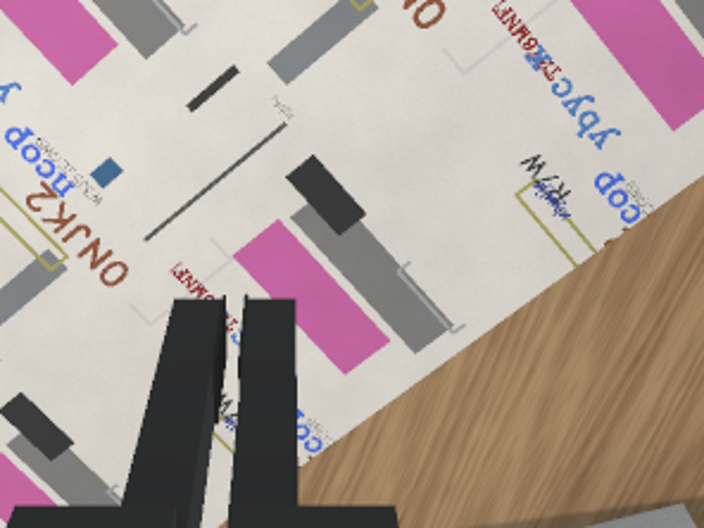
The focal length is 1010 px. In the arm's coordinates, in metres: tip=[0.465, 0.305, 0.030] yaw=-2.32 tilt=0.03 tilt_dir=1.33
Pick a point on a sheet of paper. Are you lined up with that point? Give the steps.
Sheet of paper: at (203, 41)
Going straight down, the gripper lands at: (263, 149)
Error right in the picture: about -0.017 m
Error up in the picture: about 0.031 m
Picture right, in the arm's axes = (cos(yaw), sin(yaw)) = (cos(-2.32), sin(-2.32)) = (-0.681, -0.732)
Picture up, in the arm's axes = (-sin(yaw), cos(yaw)) = (0.732, -0.681)
Move = error right * picture right + error up * picture up = -0.017 * (-0.681, -0.732) + 0.031 * (0.732, -0.681) = (0.034, -0.009) m
Goal = tip + move = (0.465, 0.305) + (0.034, -0.009) = (0.499, 0.296) m
Length of the move = sqrt(0.034^2 + (-0.009)^2) = 0.035 m
Lined up (within 0.02 m)? 0.035 >= 0.02, so no
